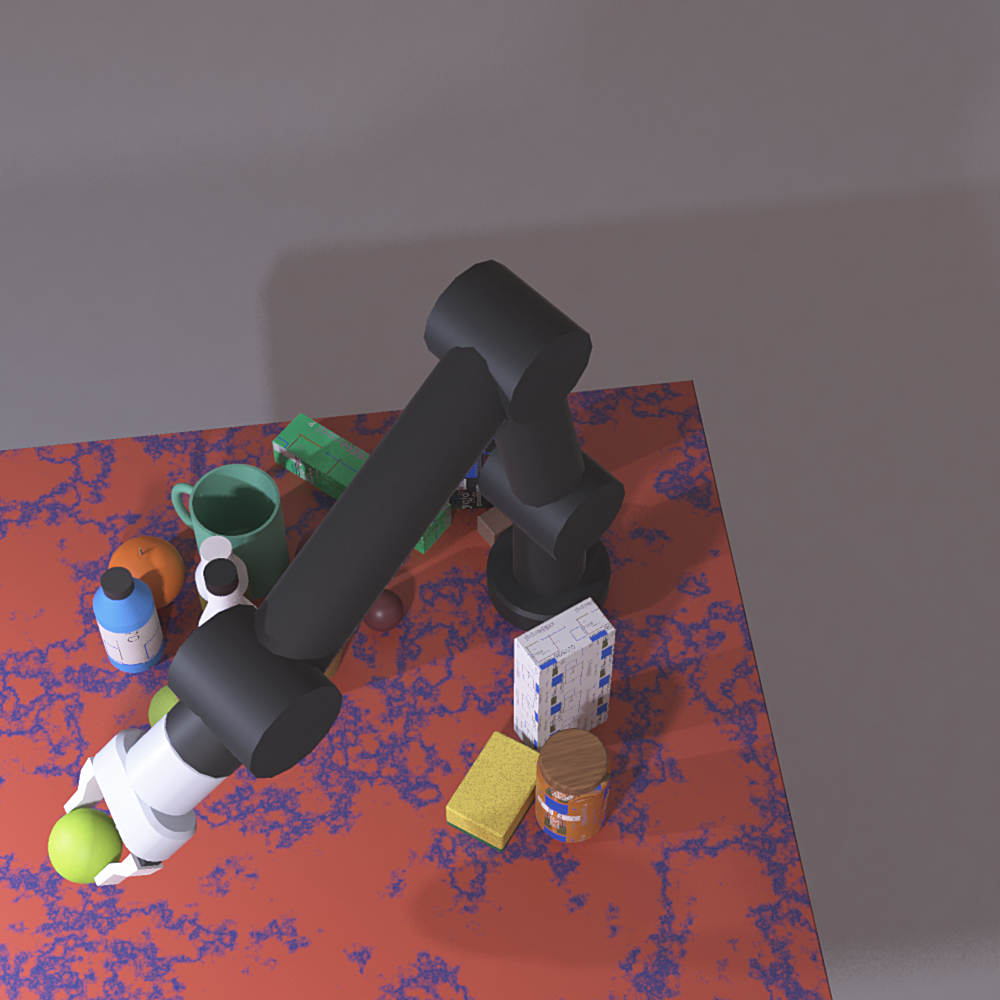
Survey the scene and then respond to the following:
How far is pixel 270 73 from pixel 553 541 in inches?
70.40

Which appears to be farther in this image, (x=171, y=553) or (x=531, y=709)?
(x=171, y=553)

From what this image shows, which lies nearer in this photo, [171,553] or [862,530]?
[171,553]

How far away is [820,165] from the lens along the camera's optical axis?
3.360 m

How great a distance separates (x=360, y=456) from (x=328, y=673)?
246 mm

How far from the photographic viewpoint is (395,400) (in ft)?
10.148

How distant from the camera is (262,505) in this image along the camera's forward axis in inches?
82.32

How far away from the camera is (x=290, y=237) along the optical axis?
327.4 cm

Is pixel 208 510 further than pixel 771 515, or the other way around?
pixel 771 515

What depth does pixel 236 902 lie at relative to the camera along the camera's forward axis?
1907mm

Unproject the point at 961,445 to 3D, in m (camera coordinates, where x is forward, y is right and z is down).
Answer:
(3.046, 0.676, -0.080)

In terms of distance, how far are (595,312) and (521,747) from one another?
1.342 metres

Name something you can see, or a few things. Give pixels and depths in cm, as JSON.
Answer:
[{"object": "ball", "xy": [385, 612], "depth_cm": 203.7}, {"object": "bottle", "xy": [128, 621], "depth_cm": 196.9}]

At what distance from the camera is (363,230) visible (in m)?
3.282

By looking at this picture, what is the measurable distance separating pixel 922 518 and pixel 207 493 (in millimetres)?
1281

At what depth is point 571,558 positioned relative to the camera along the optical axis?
1.963 metres

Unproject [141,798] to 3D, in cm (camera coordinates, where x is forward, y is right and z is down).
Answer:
(166.9, -28.7, 23.9)

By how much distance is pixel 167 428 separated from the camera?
3064 mm
